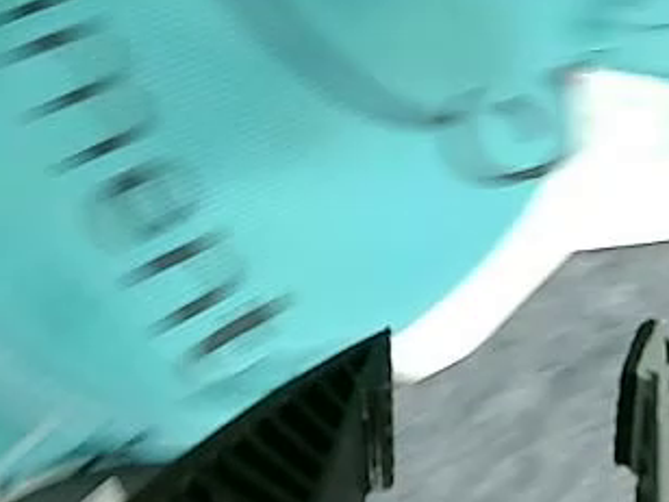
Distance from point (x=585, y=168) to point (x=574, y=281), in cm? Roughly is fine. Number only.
3

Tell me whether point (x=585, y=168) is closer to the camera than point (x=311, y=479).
No.

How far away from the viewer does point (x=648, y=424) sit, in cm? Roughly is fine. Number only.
11

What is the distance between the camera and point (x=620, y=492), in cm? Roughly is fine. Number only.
22

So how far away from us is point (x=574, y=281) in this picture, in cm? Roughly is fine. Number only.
22

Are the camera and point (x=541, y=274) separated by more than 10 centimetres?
Yes.

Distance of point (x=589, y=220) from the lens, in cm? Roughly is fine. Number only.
21

